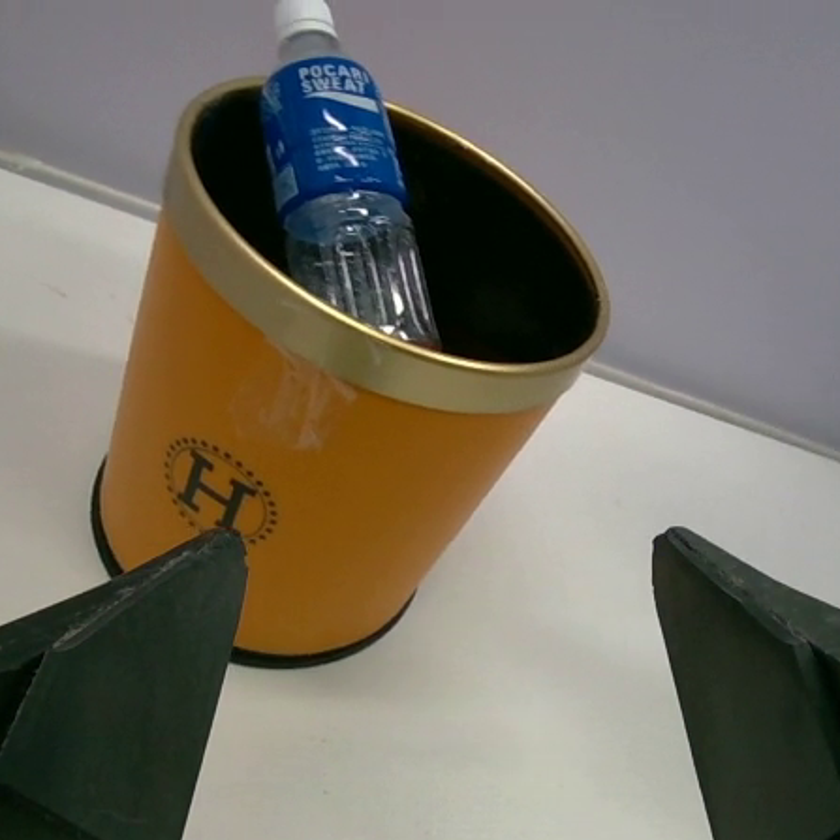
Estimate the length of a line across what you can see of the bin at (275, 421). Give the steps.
True size ≈ 19.5 cm
Edge pixels: (151, 259), (486, 494)
Apparent size = √((486 − 151)² + (494 − 259)²) = 409 px
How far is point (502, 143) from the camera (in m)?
0.68
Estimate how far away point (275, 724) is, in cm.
43.1
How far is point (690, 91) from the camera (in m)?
0.66
